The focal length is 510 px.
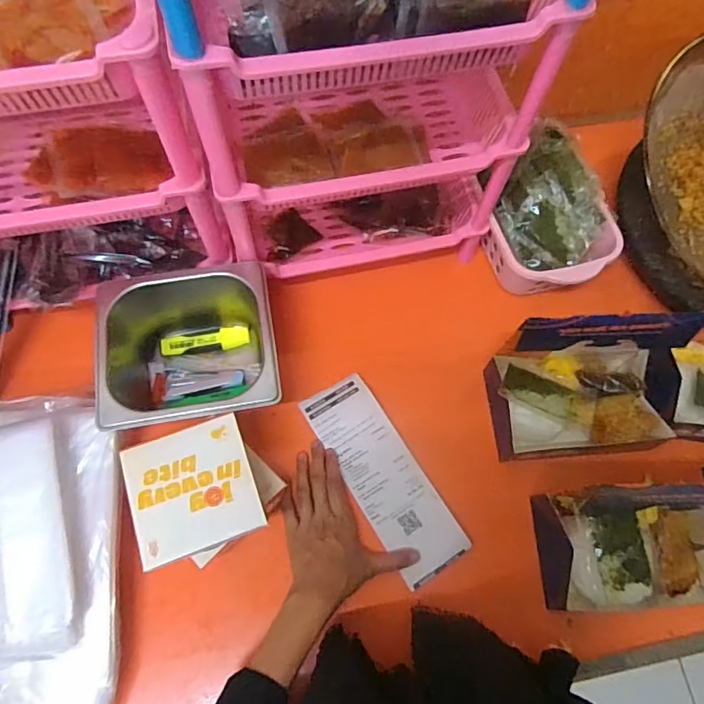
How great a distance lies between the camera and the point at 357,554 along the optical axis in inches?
20.38

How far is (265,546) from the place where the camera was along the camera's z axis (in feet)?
1.728

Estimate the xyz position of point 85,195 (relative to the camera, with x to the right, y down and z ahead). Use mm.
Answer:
(-253, -148, 486)

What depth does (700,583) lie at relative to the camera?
509mm

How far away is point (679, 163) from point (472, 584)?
22.21 inches

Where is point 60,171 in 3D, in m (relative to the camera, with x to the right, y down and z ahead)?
(-0.276, -0.171, 0.486)

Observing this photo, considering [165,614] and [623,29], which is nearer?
[165,614]

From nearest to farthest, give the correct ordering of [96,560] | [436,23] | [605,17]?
[436,23]
[96,560]
[605,17]

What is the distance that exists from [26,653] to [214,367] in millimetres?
311

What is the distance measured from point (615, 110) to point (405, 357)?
564mm

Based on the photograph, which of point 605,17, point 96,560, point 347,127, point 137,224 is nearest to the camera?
point 96,560

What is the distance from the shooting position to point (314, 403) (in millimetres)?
594

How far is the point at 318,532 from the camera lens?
0.518 meters

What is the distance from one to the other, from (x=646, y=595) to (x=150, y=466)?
0.470 m

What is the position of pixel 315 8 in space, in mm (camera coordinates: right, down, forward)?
(-24, -228, 341)

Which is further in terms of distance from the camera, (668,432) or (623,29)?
(623,29)

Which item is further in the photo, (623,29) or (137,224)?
(623,29)

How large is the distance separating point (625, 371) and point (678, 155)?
0.973 feet

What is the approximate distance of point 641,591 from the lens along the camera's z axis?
0.475 metres

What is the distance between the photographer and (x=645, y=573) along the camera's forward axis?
477mm

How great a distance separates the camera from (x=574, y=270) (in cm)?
59.1

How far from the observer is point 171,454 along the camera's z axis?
46.9 centimetres

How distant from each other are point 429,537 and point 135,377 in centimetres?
37.1
